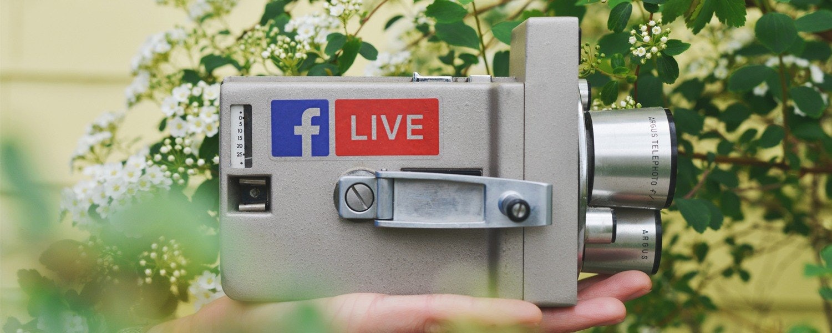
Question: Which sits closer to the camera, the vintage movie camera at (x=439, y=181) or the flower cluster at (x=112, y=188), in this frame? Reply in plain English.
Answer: Comparing the vintage movie camera at (x=439, y=181) with the flower cluster at (x=112, y=188), the nearer to the camera is the vintage movie camera.

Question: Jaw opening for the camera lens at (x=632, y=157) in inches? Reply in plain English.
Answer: The real width of the camera lens at (x=632, y=157) is roughly 1.4 inches.

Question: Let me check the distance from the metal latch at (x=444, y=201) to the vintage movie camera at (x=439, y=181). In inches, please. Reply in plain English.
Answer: The vintage movie camera at (x=439, y=181) lies at a distance from the metal latch at (x=444, y=201) of about 0.3 inches.

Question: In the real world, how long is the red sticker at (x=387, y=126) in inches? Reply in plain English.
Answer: Physically, the red sticker at (x=387, y=126) is about 1.4 inches in length.

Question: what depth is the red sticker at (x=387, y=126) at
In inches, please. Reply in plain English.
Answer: The red sticker at (x=387, y=126) is at a depth of 12.5 inches.

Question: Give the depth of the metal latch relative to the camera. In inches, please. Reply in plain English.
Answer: The metal latch lies at roughly 12.3 inches from the camera.

